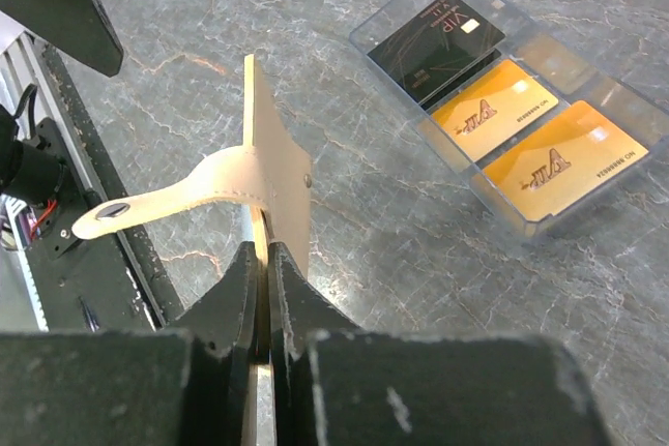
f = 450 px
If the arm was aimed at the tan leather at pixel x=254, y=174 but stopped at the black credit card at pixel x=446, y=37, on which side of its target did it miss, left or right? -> right
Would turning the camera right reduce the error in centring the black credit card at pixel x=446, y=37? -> yes
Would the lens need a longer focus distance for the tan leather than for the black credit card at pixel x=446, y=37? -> no
